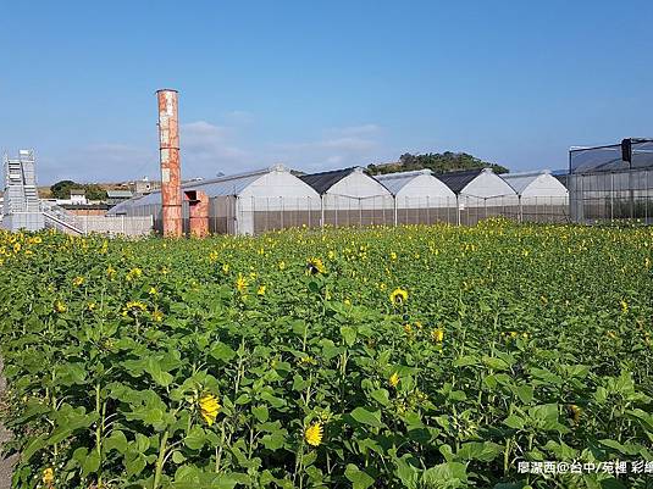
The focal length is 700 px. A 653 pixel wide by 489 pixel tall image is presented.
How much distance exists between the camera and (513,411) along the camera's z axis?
192 cm

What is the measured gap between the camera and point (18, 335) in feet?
13.5

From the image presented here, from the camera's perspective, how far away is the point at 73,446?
7.27 ft

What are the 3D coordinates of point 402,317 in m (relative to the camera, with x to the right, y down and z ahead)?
(0.41, 0.39, 3.75)

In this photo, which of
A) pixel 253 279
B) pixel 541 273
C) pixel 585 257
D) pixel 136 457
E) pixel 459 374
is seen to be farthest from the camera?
pixel 585 257

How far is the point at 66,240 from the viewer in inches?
386

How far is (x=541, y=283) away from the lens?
24.5 feet

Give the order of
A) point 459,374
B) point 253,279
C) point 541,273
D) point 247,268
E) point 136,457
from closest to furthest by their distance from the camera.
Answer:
point 136,457, point 459,374, point 253,279, point 247,268, point 541,273

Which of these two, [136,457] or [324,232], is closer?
[136,457]

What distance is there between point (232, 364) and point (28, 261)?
187 inches

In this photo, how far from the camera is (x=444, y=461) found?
1889 mm

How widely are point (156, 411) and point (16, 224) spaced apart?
2423 cm

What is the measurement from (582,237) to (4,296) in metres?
12.4

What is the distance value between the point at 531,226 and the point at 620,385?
20.1 m

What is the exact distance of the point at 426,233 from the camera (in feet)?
58.1

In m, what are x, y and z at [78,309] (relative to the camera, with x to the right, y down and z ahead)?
(-1.42, 0.37, 4.03)

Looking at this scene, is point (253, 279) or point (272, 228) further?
point (272, 228)

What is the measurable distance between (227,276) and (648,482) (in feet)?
15.2

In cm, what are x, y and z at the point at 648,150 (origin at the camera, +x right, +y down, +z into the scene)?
(1183, -345, 2545)

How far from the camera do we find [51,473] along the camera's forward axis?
2.11 metres

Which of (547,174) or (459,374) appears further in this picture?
(547,174)

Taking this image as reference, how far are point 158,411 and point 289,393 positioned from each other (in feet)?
2.89

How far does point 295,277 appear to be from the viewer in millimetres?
5559
